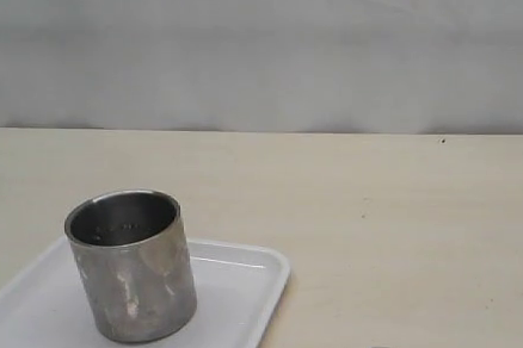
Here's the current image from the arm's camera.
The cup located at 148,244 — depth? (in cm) 36.3
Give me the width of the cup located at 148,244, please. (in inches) 2.6
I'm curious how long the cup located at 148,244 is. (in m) 0.107
